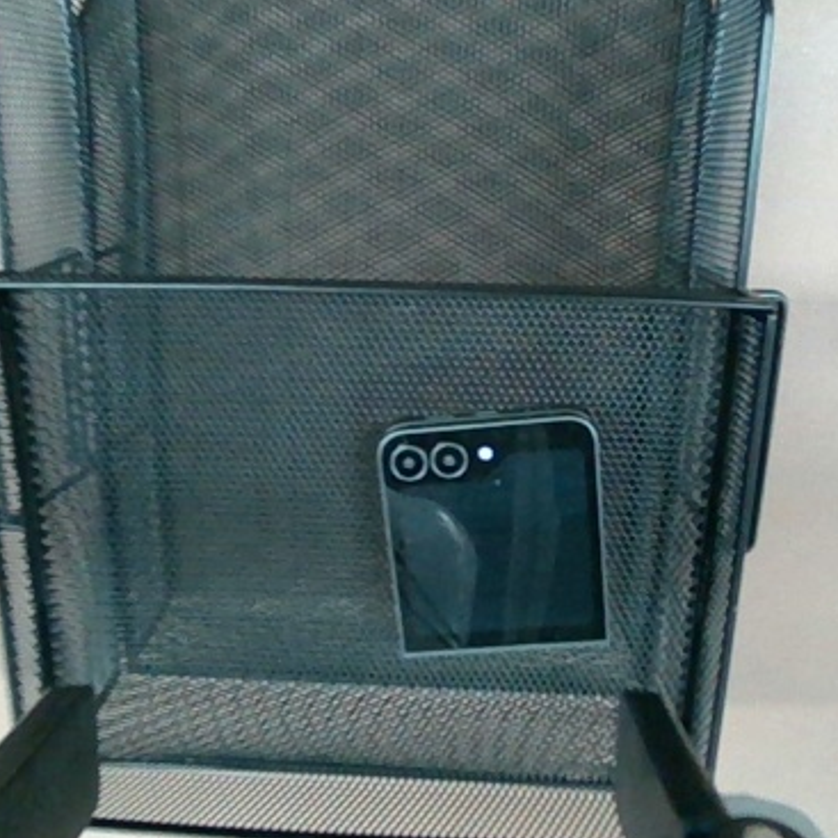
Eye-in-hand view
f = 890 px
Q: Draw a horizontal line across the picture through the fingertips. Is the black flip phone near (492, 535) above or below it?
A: Above.
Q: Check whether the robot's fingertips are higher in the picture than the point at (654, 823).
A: Yes.
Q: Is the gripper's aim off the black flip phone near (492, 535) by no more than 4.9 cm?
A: Yes.
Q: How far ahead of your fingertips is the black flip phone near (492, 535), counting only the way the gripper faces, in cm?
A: 12.8 cm.
